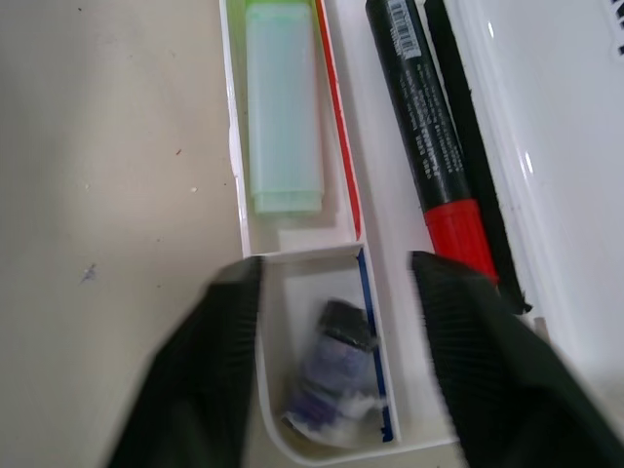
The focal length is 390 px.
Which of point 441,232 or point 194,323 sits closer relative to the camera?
point 194,323

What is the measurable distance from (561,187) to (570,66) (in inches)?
1.39

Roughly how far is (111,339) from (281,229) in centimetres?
6.8

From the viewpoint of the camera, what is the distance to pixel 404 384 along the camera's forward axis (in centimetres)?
12.6

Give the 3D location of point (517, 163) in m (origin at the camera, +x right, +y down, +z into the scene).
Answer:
(0.071, -0.024, 0.128)

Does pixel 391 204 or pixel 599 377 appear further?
pixel 391 204

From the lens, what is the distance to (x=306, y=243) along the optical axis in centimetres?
13.6

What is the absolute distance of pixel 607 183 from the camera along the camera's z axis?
10.4 centimetres

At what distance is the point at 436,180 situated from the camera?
128mm

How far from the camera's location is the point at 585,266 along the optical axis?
11.1 centimetres

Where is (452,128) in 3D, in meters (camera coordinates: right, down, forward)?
(0.051, -0.037, 0.132)

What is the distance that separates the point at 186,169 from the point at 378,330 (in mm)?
90

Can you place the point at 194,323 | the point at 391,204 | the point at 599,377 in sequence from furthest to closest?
1. the point at 391,204
2. the point at 599,377
3. the point at 194,323

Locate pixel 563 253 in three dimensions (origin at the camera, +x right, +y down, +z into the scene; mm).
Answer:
(79, 6, 117)

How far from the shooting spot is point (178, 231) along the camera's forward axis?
0.138m

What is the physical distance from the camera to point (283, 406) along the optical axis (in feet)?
0.402

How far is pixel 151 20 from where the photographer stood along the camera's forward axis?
154 millimetres

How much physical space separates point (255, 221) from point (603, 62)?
11.3cm

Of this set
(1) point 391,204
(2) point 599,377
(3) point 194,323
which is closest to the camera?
(3) point 194,323

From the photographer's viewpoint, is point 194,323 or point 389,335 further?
point 389,335

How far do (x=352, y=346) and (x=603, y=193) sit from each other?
0.083 metres

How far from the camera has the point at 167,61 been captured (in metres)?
0.151

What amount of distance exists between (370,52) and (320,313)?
10.2cm
